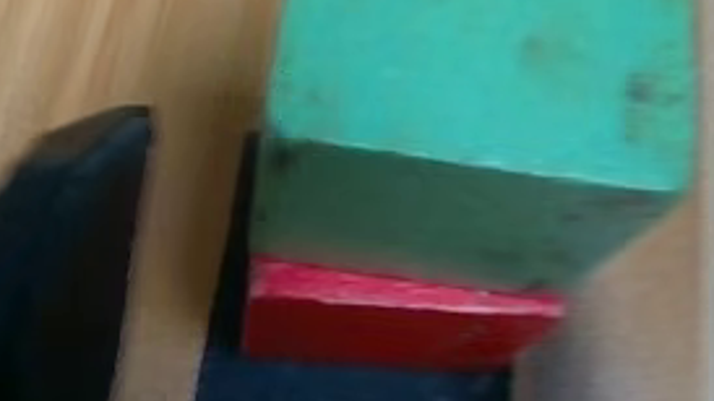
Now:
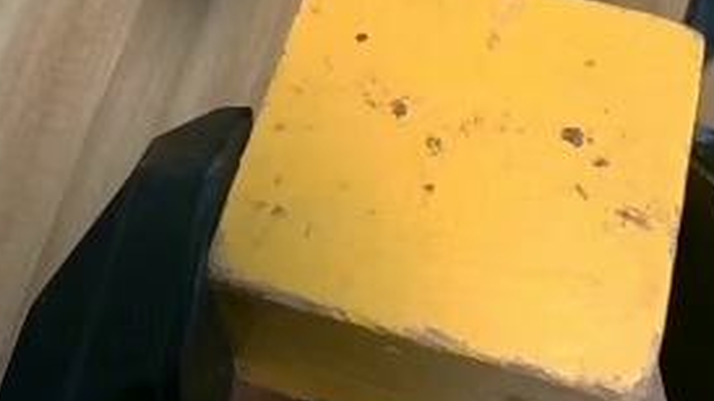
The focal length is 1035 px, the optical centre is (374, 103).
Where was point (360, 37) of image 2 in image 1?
moved
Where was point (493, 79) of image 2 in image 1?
moved
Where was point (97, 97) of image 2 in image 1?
out of view
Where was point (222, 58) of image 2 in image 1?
out of view
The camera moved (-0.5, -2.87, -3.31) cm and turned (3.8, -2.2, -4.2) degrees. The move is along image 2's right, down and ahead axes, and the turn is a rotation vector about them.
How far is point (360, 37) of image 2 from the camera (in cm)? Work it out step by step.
Same point in image 1: it moved, so can't triangulate
Depth by eye: about 10.2 cm
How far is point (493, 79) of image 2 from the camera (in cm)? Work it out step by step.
Same point in image 1: it moved, so can't triangulate
Depth by eye: about 9.9 cm
